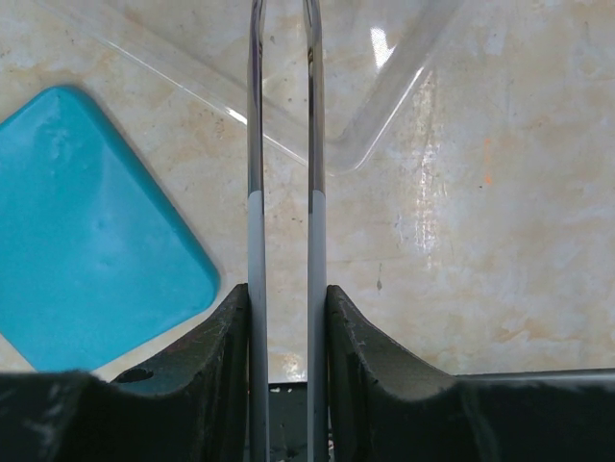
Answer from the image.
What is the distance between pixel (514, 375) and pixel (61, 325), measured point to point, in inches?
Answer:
approximately 14 inches
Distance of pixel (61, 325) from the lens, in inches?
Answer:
approximately 13 inches
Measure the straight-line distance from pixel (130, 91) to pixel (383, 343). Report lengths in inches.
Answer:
approximately 10 inches
